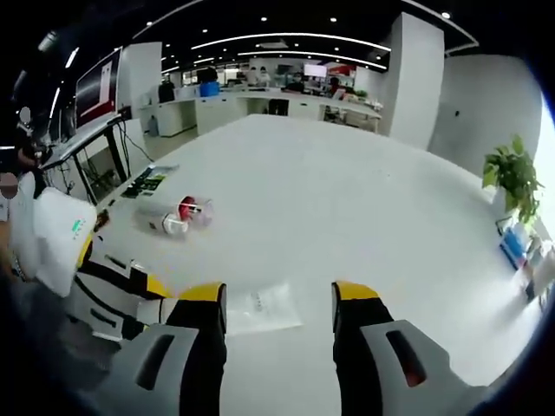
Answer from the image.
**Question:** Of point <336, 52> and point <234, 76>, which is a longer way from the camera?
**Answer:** point <234, 76>

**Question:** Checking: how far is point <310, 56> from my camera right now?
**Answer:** about 4.16 m

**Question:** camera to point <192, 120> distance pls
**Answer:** about 3.28 m

